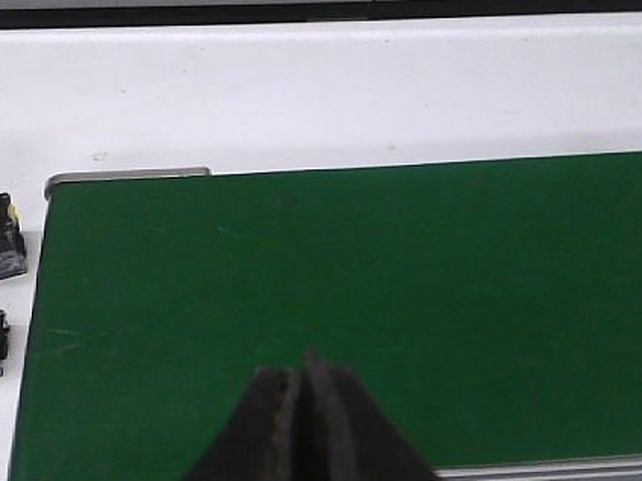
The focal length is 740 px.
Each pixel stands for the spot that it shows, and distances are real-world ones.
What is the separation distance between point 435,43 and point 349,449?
0.461 metres

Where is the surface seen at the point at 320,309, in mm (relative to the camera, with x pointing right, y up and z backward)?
(0, -30, -321)

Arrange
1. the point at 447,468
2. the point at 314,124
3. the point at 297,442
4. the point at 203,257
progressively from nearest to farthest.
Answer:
the point at 297,442
the point at 447,468
the point at 203,257
the point at 314,124

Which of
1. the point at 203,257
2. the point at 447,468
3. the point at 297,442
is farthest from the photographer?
the point at 203,257

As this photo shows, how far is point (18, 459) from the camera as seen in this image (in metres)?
0.281

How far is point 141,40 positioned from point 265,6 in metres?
0.089

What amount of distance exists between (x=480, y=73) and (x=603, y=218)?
7.09 inches

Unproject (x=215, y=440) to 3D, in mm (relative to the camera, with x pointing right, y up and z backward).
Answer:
(-13, -25, -91)

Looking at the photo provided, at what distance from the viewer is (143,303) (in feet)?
1.048

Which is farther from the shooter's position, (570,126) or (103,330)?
(570,126)

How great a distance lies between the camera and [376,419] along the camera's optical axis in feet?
0.306

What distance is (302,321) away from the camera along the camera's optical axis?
317 mm

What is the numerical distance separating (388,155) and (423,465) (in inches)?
15.04

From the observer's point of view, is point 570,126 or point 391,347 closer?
point 391,347

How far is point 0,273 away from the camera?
15.55 inches

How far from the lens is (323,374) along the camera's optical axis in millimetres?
111

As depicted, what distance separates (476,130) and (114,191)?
234 mm

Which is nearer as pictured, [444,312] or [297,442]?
[297,442]

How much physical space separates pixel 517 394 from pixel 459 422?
0.027 metres

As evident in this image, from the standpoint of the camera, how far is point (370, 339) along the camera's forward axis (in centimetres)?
31.3

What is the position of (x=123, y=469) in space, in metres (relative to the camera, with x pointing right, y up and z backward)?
(-0.075, -0.087, -0.280)

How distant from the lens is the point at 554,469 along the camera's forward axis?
288 mm

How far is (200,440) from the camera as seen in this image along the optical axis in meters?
0.294
